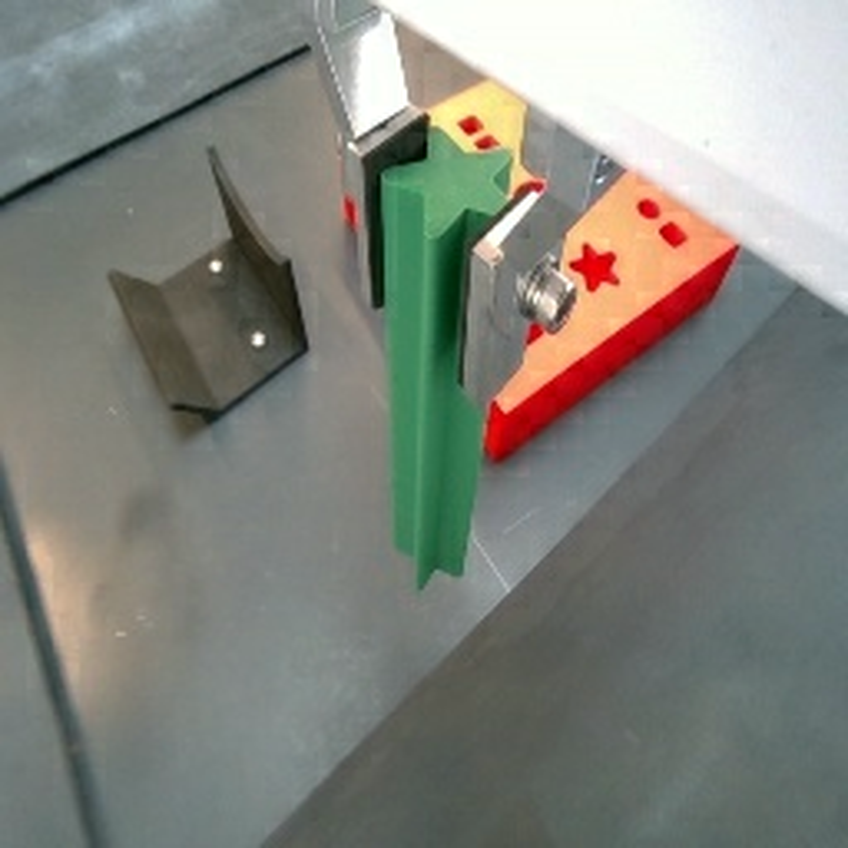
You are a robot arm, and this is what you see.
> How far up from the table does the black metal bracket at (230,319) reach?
The black metal bracket at (230,319) rises 5.8 cm from the table.
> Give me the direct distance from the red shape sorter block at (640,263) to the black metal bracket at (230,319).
The real-world distance between the red shape sorter block at (640,263) and the black metal bracket at (230,319) is approximately 31.8 cm.
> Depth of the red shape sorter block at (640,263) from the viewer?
The distance from the camera to the red shape sorter block at (640,263) is 37.7 cm.
